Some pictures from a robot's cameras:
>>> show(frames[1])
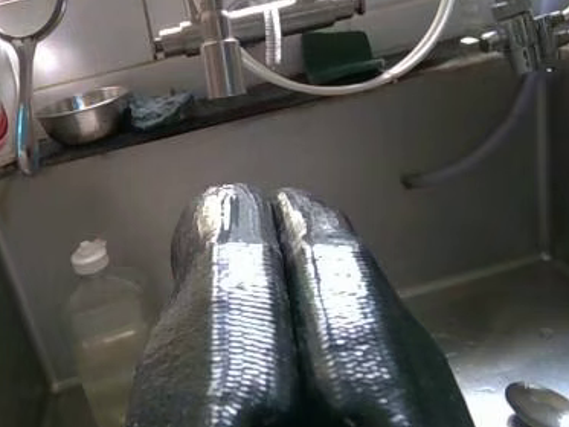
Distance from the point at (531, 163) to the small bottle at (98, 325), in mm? Measured point to point, the small bottle at (98, 325) and the point at (531, 163) are 434 millimetres apart.
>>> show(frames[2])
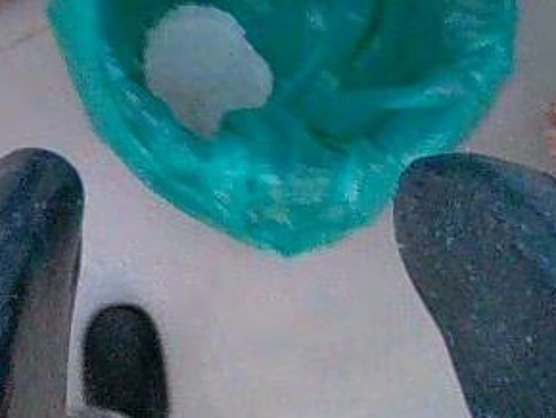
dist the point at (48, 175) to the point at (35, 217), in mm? The Euclidean distance from the point at (48, 175) to the point at (35, 217) measures 12 millimetres.
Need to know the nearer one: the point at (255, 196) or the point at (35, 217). The point at (255, 196) and the point at (35, 217) differ in depth, and the closer of them is the point at (35, 217).
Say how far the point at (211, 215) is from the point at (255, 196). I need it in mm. The point at (211, 215) and the point at (255, 196) sit about 36 millimetres from each other.
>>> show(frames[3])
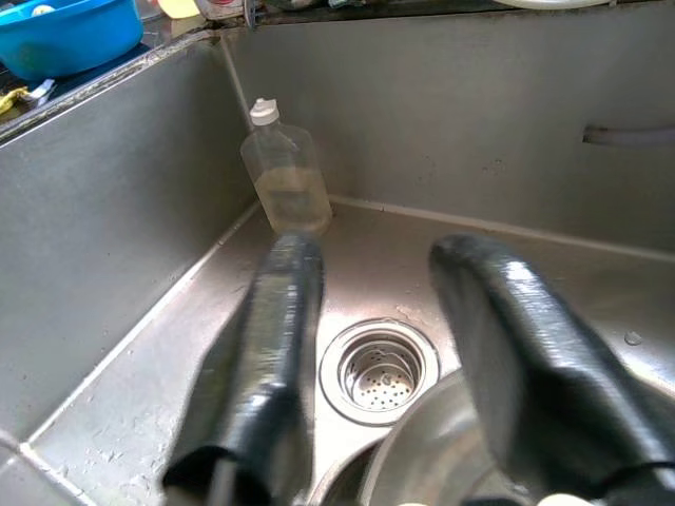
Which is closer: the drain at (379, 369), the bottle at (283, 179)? Of the drain at (379, 369) and the bottle at (283, 179), nearest the camera position is the drain.
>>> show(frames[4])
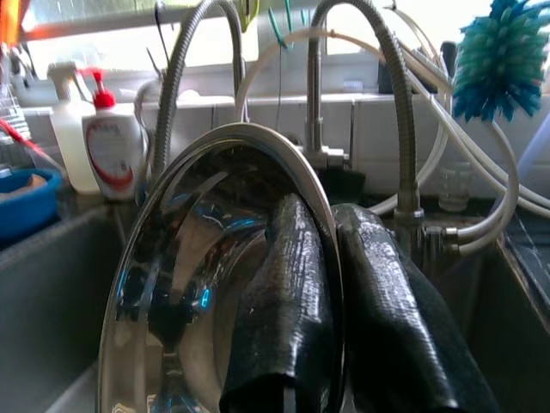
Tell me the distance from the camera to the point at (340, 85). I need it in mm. The point at (340, 85) lies at roughly 489 millimetres from the camera.
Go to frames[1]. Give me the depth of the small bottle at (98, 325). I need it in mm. The small bottle at (98, 325) appears at a camera distance of 489 millimetres.
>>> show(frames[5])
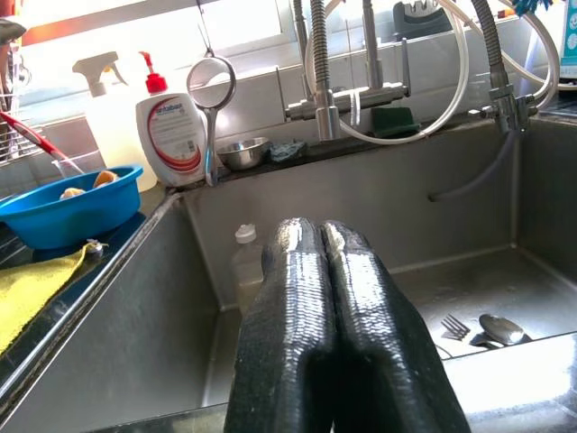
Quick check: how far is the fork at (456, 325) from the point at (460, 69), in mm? The fork at (456, 325) and the point at (460, 69) are 386 millimetres apart.
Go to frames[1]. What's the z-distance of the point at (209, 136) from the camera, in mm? The point at (209, 136) has a depth from the camera of 537 millimetres.
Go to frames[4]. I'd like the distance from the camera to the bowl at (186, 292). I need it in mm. From the look of it, the bowl at (186, 292) is 178 millimetres from the camera.
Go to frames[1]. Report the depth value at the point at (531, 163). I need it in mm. The z-distance from the camera to the point at (531, 163) is 613 millimetres.
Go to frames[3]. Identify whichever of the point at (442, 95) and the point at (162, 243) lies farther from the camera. Between the point at (442, 95) and the point at (162, 243), the more distant from the lens is the point at (162, 243).
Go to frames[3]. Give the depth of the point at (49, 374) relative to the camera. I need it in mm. From where the picture was taken, the point at (49, 374) is about 397 millimetres away.
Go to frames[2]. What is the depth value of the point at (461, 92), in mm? The point at (461, 92) is at a depth of 472 millimetres.
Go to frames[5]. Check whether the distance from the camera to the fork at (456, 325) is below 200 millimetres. No
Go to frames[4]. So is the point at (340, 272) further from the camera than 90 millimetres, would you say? No
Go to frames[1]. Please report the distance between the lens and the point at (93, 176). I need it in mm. The point at (93, 176) lies at roughly 524 millimetres from the camera.
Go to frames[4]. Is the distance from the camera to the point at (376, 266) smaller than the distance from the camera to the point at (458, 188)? Yes
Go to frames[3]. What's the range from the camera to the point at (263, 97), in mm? In camera coordinates, the point at (263, 97) has a depth of 506 millimetres.
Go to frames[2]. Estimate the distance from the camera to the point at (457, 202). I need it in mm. Measured from the camera, the point at (457, 202) is 90 millimetres away.
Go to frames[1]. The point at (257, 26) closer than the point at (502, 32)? No
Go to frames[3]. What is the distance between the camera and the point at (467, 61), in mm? The point at (467, 61) lies at roughly 367 millimetres from the camera.
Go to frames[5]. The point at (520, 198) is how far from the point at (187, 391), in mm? Measured in 3D, the distance from the point at (187, 391) to the point at (520, 198) is 558 millimetres.
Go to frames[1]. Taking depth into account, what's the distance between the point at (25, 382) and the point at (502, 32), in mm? Straight-line distance, the point at (25, 382) to the point at (502, 32): 473 millimetres.
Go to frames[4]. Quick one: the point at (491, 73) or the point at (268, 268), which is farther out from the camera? Of the point at (268, 268) and the point at (491, 73), the one with the larger depth is the point at (491, 73).
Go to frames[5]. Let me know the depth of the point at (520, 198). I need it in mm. From the look of it, the point at (520, 198) is 565 millimetres from the camera.
